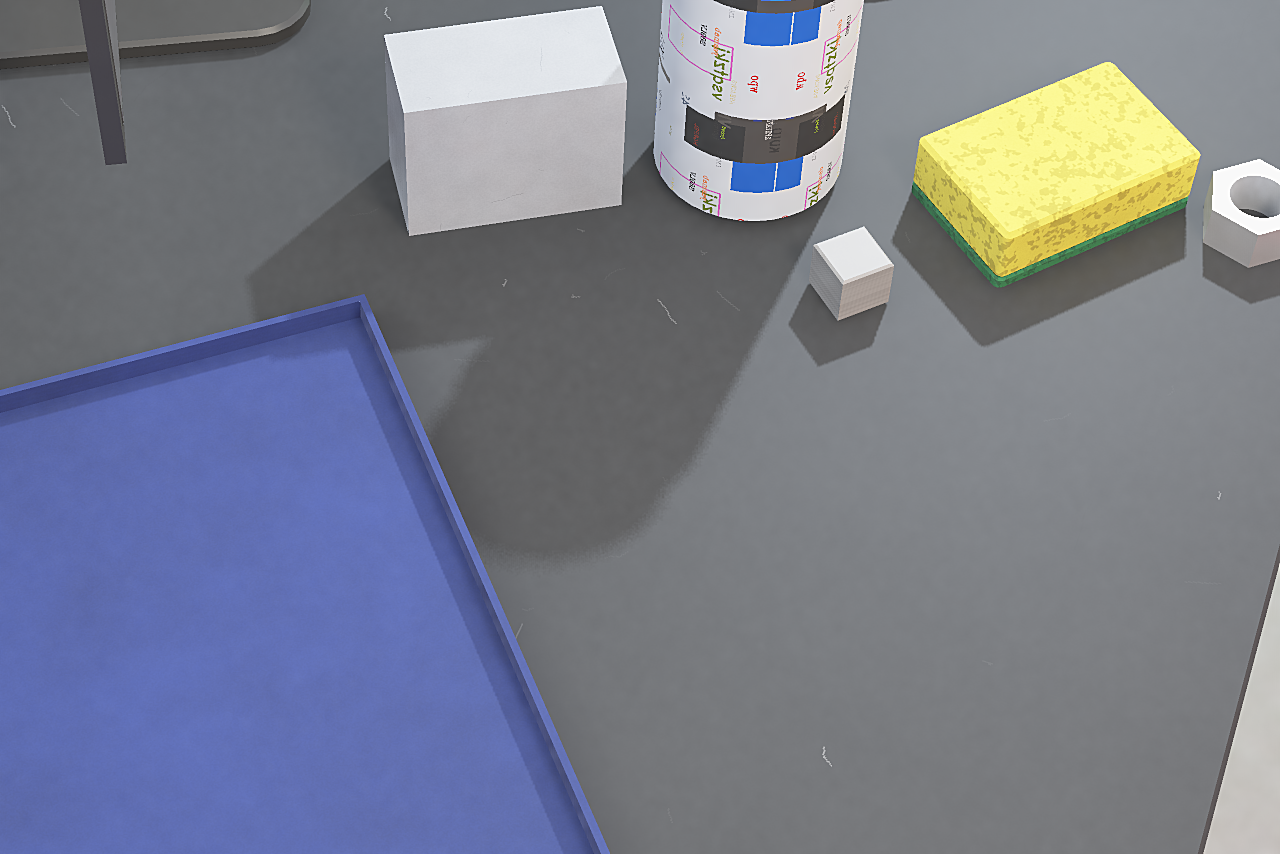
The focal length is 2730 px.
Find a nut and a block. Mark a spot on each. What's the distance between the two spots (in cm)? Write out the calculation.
Nut: at (1238, 226), depth ≈ 113.2 cm
Block: at (505, 119), depth ≈ 109.7 cm
Offset in the image plane ≈ 30.5 cm
Depth offset = 113.2 − 109.7 = 3.5 cm
Straight-line distance = √(offset in the image plane² + depth offset²) = √(30.5² + 3.5²) = 30.7 cm
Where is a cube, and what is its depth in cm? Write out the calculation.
Pixel: (851, 273)
Edge pixels: (813, 287), (888, 259)
Size in pixels = √((888 − 813)² + (287 − 259)²) = 80 px
Actual size ≈ 3.4 cm
Depth = focal length × actual size / size in pixels = 2730 × 3.4 / 80 = 116.0 cm
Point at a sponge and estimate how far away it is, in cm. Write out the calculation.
Pixel: (1054, 173)
Edge pixels: (938, 222), (1169, 121)
Size in pixels = √((1169 − 938)² + (222 − 121)²) = 252 px
Actual size ≈ 10.6 cm
Depth = focal length × actual size / size in pixels = 2730 × 10.6 / 252 = 114.8 cm
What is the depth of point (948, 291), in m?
1.129
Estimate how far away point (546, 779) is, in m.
0.971
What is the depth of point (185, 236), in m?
1.132
